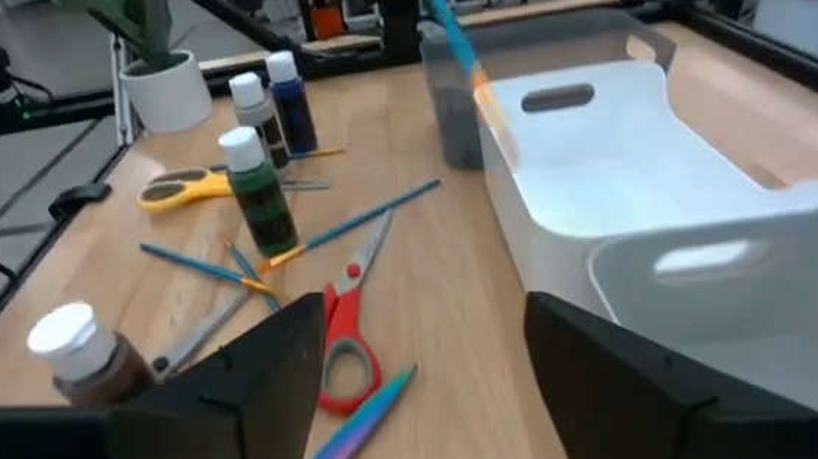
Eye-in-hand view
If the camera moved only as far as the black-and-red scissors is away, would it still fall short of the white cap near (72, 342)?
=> no
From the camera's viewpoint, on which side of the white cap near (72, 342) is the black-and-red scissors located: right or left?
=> right
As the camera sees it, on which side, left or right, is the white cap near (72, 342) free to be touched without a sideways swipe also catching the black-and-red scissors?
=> left
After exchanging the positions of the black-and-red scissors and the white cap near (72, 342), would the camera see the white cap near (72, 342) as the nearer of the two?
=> no
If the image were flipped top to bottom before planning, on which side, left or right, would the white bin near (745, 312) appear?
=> right
